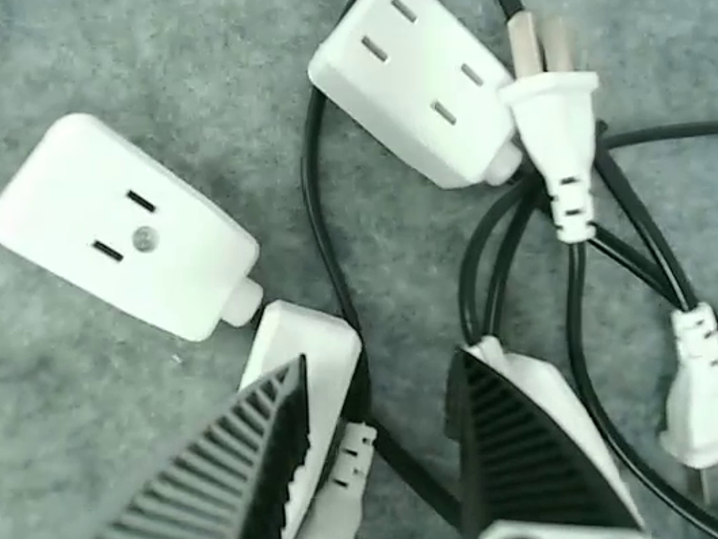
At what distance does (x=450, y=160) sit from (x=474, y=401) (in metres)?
0.058

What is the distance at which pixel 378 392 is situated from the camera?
152 mm

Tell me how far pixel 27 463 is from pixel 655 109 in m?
0.180

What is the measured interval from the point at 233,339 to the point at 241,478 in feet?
0.201

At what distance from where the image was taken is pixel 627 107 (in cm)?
16.4

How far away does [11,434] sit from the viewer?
0.460ft

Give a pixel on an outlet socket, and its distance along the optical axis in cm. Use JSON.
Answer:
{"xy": [128, 228], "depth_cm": 12.4}

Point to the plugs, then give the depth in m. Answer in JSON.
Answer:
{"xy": [553, 103], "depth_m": 0.130}

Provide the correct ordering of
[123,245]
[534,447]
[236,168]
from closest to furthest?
[534,447]
[123,245]
[236,168]

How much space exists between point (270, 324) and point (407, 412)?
0.151ft

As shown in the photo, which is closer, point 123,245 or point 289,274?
point 123,245

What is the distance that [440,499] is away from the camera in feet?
0.484

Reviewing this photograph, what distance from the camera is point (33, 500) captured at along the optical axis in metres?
0.140

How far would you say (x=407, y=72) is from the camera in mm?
136

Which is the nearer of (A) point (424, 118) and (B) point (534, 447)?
(B) point (534, 447)

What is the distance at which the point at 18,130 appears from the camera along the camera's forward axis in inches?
5.65

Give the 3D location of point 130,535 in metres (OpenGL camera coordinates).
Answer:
(-0.030, -0.035, -0.081)

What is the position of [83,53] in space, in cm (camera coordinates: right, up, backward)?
(-6.5, 5.1, -14.6)

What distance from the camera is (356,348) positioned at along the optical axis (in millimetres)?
130
